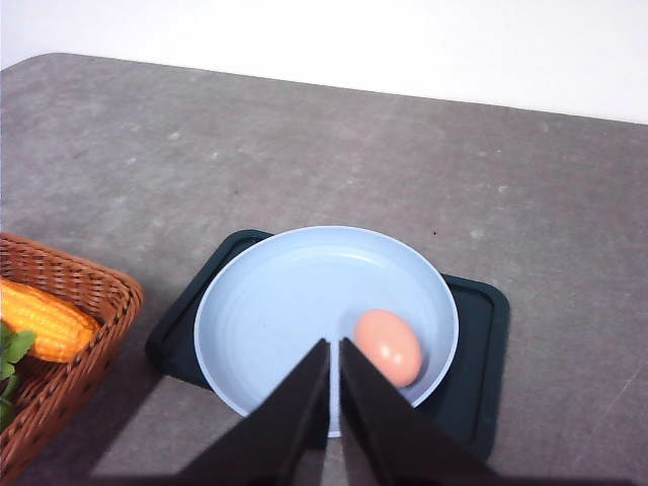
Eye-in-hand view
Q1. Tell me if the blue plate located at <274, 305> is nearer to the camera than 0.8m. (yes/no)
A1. yes

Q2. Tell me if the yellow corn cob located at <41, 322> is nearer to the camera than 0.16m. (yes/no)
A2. no

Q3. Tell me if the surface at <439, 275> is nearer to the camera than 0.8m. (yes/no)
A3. yes

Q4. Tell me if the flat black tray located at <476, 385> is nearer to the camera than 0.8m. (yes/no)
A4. yes

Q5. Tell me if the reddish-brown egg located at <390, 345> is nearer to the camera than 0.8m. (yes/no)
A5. yes

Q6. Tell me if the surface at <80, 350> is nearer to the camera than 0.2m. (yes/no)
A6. no

